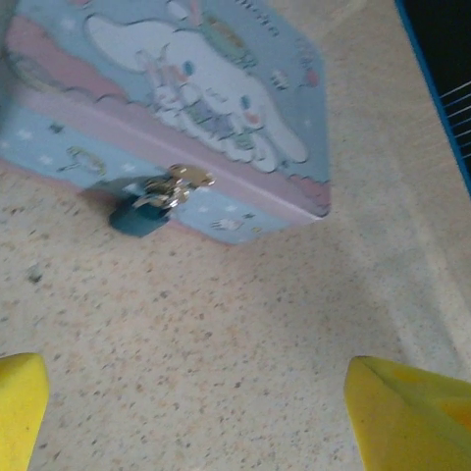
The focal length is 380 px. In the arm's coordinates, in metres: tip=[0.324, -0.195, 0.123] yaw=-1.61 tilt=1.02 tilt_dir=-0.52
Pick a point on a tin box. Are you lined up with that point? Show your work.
Tin box: pixel (171, 98)
Spot straight below the gripper: (56, 380)
Error right in the picture ~ 0.009 m
Error up in the picture ~ 0.111 m
Picture right, in the arm's axes = (cos(yaw), sin(yaw)) = (cos(-1.61), sin(-1.61)) = (-0.039, -0.999)
Picture up, in the arm's axes = (-sin(yaw), cos(yaw)) = (0.999, -0.039)
Move = error right * picture right + error up * picture up = 0.009 * (-0.039, -0.999) + 0.111 * (0.999, -0.039) = (0.111, -0.013) m
New position = tip + move = (0.324, -0.195) + (0.111, -0.013) = (0.435, -0.208) m
Length of the move = sqrt(0.111**2 + (-0.013)**2) = 0.112 m
Lined up (within 0.02 m)? 0.112 >= 0.02, so no
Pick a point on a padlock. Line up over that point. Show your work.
Padlock: pixel (139, 215)
Spot straight below the gripper: (56, 380)
Error right in the picture ~ 0.024 m
Error up in the picture ~ 0.080 m
Picture right, in the arm's axes = (cos(yaw), sin(yaw)) = (cos(-1.61), sin(-1.61)) = (-0.039, -0.999)
Picture up, in the arm's axes = (-sin(yaw), cos(yaw)) = (0.999, -0.039)
Move = error right * picture right + error up * picture up = 0.024 * (-0.039, -0.999) + 0.080 * (0.999, -0.039) = (0.079, -0.027) m
New position = tip + move = (0.324, -0.195) + (0.079, -0.027) = (0.403, -0.222) m
Length of the move = sqrt(0.079**2 + (-0.027)**2) = 0.083 m
Lined up before the move (within 0.02 m)? 0.083 >= 0.02, so no
